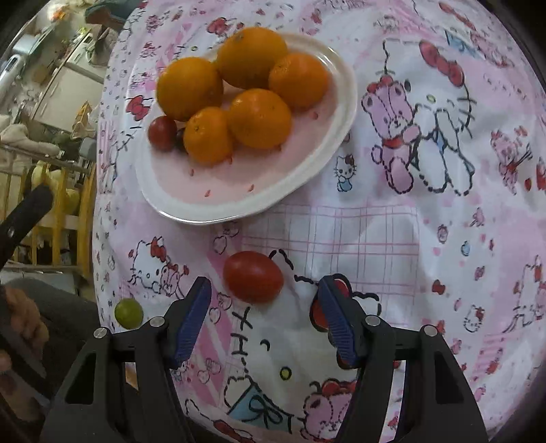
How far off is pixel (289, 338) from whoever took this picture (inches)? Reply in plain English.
From where the picture was taken, pixel (289, 338) is about 4.8 in away.
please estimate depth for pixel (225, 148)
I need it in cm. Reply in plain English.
Looking through the camera, pixel (225, 148) is about 14.2 cm away.
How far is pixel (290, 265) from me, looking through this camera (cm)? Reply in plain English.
Measured from the camera, pixel (290, 265) is 12.9 cm away.
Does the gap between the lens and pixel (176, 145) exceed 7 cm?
Yes
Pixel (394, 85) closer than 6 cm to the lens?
No
